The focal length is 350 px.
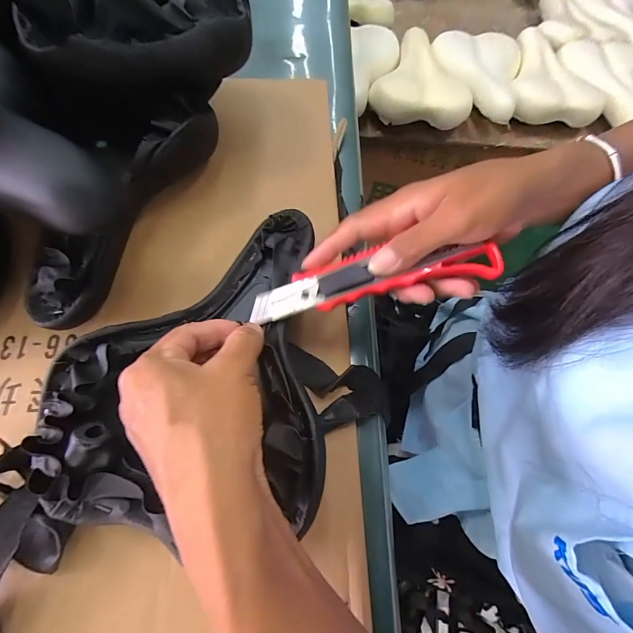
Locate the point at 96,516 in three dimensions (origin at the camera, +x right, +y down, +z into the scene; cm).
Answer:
(-12.5, 11.3, 19.6)

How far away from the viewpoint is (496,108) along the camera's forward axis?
0.626 metres

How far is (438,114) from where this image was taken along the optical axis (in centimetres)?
60.5

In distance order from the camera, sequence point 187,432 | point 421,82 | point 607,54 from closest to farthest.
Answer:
point 187,432
point 421,82
point 607,54

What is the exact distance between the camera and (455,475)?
34.6 centimetres

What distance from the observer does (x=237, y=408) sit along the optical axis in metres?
0.154

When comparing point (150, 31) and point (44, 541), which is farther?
point (150, 31)

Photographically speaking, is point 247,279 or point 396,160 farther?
point 396,160

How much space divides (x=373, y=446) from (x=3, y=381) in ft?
0.928

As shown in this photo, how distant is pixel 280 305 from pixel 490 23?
42.95 inches

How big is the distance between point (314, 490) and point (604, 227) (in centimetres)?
20.5

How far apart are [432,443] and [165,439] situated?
315 millimetres

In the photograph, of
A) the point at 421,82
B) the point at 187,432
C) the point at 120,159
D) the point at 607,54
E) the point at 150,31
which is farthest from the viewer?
the point at 607,54

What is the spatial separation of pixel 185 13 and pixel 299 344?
26.7 cm

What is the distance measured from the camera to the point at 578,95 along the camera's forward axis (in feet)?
2.064

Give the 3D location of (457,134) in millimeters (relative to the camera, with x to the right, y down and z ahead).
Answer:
(255, -330, 625)

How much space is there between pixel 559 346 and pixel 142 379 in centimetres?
21.1

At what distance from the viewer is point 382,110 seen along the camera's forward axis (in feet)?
1.978

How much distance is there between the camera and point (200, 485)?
130mm

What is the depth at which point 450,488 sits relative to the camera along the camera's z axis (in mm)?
343

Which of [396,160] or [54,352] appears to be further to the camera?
[396,160]

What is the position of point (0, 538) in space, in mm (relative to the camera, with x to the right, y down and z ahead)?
(-183, 129, 200)

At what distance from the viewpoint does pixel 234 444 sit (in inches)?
5.56
